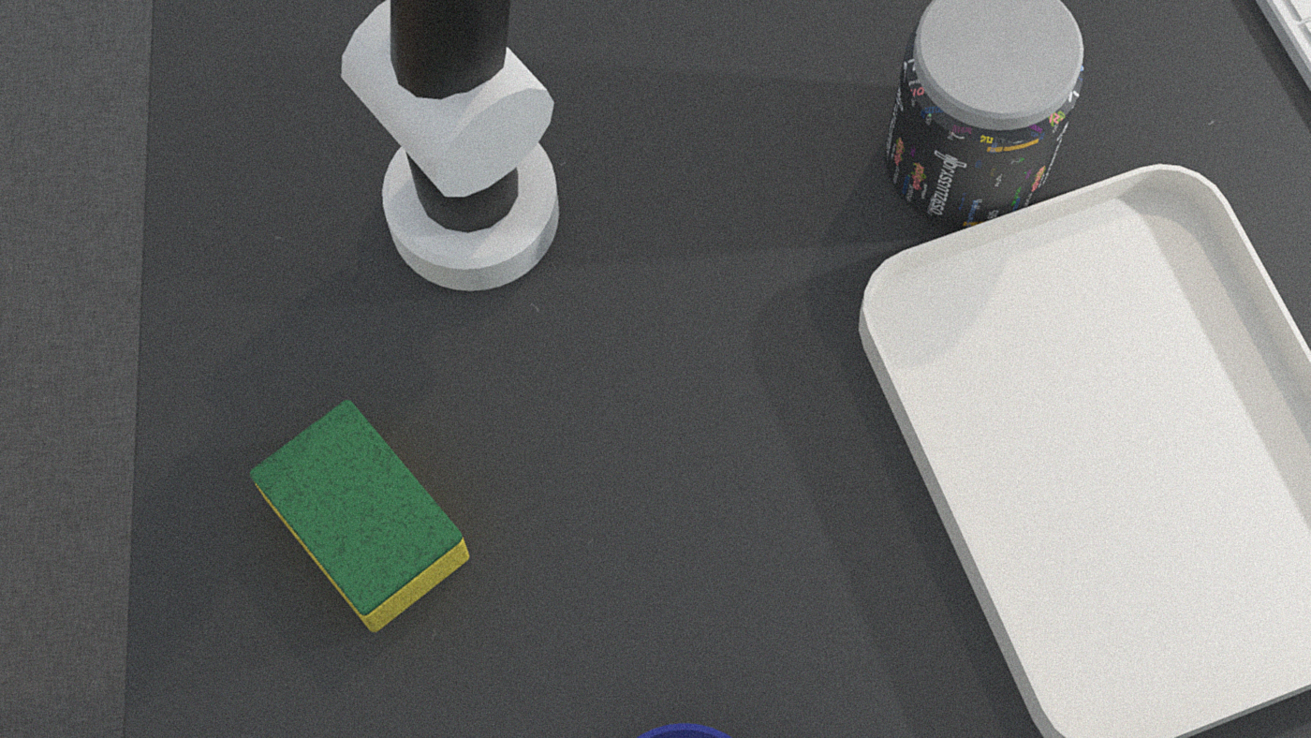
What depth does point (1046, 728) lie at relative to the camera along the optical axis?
904 millimetres

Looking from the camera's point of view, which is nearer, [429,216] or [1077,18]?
[429,216]

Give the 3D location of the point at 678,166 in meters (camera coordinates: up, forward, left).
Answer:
(0.111, 1.035, -0.013)

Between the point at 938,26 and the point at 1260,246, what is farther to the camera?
the point at 1260,246

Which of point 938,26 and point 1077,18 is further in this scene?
point 1077,18

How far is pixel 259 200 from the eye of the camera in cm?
102.9

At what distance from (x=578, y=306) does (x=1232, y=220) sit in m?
0.348

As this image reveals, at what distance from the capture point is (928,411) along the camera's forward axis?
97.6 centimetres

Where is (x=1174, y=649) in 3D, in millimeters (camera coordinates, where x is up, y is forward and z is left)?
(-138, 928, -256)

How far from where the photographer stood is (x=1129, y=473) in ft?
3.157

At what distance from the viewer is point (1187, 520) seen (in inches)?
37.51

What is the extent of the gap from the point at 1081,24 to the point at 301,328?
18.41 inches

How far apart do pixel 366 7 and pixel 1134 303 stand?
0.459 metres

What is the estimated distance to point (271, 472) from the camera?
929mm

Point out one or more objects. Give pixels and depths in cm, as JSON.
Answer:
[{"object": "sponge", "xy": [360, 515], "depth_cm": 92.1}]

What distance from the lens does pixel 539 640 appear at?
0.936 metres

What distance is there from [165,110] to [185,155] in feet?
0.106

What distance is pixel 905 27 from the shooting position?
1067 millimetres
